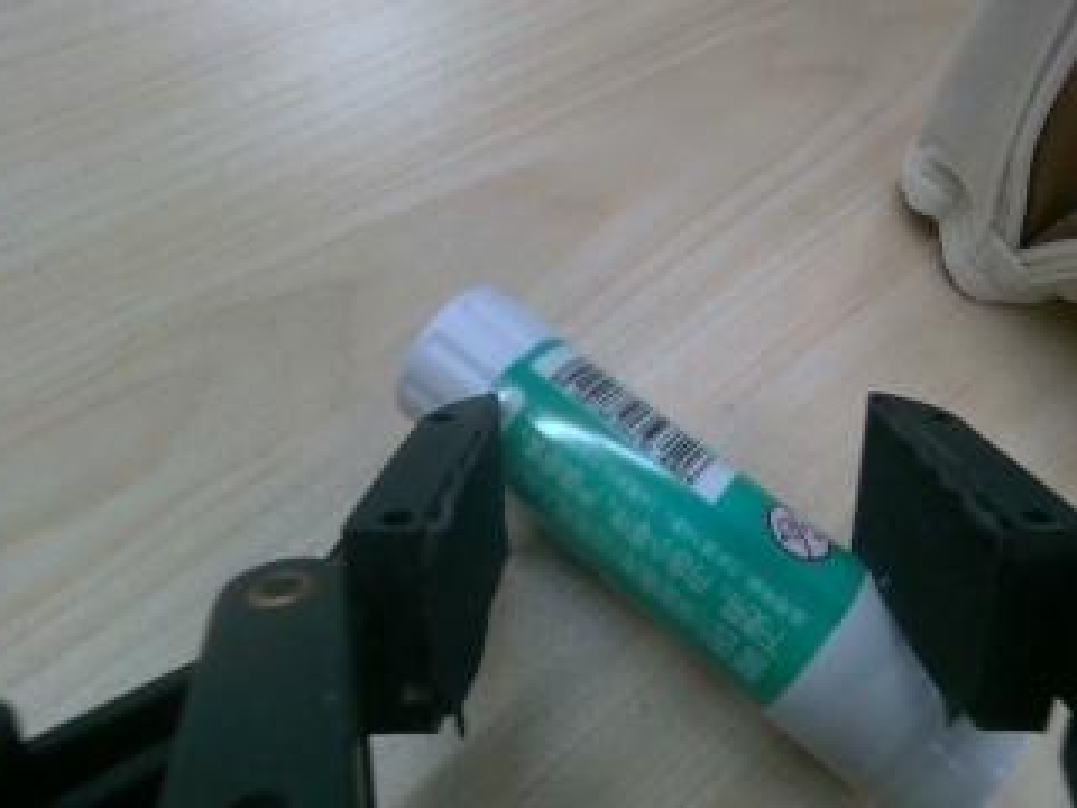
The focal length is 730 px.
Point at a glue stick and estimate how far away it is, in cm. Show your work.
Position in the image: (758, 590)
Endpoints: (660, 618), (766, 492)
Span in pixels = √((766 - 660)² + (618 - 492)²) = 165 px
Physical span ≈ 2.4 cm
Depth = focal length × physical span / span in pixels = 730 × 2.4 / 165 = 10.6 cm
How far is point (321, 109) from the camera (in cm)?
16.5
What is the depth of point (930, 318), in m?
0.153
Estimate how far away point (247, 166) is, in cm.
15.6
